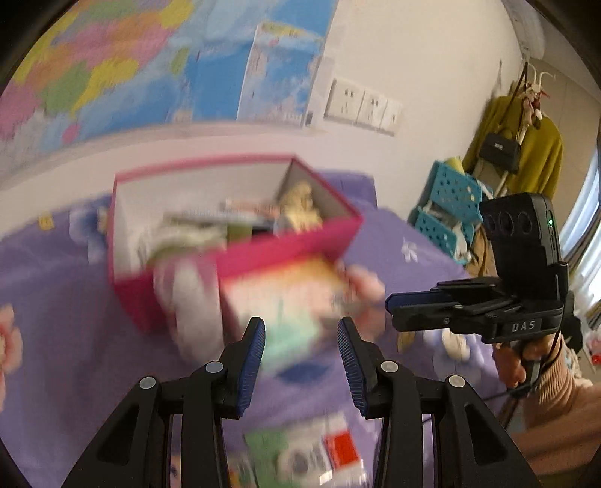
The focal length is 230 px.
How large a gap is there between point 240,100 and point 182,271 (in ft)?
1.006

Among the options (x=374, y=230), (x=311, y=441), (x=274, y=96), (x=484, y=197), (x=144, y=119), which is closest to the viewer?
(x=311, y=441)

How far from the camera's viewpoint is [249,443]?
0.149m

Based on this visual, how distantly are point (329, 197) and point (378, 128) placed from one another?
0.314 metres

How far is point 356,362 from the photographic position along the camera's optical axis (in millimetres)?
83

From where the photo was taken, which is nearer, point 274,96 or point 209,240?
point 209,240

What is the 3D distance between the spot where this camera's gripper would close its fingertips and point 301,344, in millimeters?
64

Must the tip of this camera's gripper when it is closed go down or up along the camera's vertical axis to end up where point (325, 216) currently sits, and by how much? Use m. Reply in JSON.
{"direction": "up", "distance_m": 0.103}

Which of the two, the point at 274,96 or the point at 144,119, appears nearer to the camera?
the point at 144,119

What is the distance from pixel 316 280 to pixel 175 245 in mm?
158

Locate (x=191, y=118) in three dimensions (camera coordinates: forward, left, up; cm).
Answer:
(26.9, 16.5, 21.8)

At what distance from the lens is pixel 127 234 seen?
0.257 meters

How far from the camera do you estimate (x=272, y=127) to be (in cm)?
35.6

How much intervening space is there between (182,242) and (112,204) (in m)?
0.100

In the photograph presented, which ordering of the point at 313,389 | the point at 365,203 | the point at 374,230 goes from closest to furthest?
1. the point at 313,389
2. the point at 374,230
3. the point at 365,203

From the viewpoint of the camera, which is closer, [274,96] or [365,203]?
[274,96]

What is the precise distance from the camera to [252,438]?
0.504ft

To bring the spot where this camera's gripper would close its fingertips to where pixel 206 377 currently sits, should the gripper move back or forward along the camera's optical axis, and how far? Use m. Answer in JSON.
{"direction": "back", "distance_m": 0.060}

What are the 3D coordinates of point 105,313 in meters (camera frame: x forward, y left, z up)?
(0.190, 0.226, -0.058)

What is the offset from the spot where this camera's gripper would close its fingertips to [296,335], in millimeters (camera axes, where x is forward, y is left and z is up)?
(57, 3, -26)

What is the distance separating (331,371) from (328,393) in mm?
24

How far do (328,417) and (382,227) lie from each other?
1.297 feet

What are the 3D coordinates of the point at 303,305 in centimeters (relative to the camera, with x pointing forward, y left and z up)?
(20.9, -0.2, -3.8)

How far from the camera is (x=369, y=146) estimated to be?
19.90 inches

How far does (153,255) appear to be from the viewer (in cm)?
20.6

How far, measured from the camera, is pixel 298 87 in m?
0.319

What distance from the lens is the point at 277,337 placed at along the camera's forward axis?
0.593 ft
